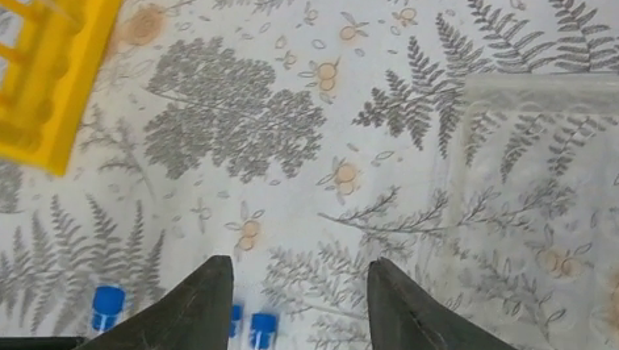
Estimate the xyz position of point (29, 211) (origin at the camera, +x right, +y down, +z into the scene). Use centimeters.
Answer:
(-19.1, 2.5, 38.3)

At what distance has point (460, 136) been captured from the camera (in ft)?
0.91

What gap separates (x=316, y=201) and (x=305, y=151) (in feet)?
0.10

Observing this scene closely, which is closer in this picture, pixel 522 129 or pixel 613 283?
pixel 613 283

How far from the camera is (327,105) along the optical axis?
311 mm

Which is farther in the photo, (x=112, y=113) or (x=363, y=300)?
(x=112, y=113)

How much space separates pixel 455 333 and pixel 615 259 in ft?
0.60

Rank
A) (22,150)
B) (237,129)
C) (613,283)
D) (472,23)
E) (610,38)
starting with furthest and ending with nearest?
(22,150), (237,129), (472,23), (610,38), (613,283)

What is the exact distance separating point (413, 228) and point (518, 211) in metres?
0.05

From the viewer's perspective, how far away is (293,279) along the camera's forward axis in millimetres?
294

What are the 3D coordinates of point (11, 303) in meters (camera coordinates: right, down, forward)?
(-0.198, 0.085, 0.369)

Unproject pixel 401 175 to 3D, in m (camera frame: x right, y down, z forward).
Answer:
(0.046, 0.001, 0.285)

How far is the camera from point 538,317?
245mm

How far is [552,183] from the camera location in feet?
0.84

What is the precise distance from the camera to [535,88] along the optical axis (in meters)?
0.27

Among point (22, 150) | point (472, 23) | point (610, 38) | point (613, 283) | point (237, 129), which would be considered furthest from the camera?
point (22, 150)

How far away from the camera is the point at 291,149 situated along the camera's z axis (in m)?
0.31

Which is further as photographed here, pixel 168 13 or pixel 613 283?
pixel 168 13

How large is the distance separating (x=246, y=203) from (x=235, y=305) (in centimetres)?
5.7

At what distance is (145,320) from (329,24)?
25.5 cm

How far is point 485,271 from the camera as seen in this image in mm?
258

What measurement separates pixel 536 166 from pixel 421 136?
0.06m

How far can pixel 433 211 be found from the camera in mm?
275
